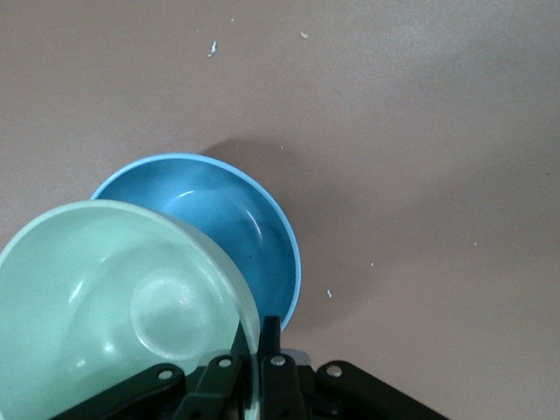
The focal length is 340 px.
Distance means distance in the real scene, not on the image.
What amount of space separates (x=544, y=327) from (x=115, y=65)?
34.5cm

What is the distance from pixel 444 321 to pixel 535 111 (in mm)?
151

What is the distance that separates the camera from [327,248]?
237 mm

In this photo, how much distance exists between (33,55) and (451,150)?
0.287 m

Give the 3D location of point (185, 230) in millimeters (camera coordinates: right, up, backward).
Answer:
(-40, -8, -140)

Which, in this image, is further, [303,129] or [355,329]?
[355,329]

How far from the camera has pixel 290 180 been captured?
228mm

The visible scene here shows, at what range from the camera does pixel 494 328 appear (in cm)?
23.8

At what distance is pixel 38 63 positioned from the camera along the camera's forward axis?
22.8 centimetres

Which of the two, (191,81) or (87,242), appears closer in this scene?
(87,242)

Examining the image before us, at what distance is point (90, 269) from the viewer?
17.2cm

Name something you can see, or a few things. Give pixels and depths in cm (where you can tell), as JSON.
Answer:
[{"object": "blue bowl", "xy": [231, 227]}, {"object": "green bowl", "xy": [114, 302], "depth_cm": 18.3}]

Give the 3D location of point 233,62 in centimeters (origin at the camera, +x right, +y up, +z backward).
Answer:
(-3.2, 9.6, -21.8)

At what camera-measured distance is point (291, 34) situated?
0.213m

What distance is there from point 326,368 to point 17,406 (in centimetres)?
14.0

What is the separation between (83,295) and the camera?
175mm

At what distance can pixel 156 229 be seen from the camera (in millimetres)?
166

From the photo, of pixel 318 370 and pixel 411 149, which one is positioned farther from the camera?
pixel 411 149
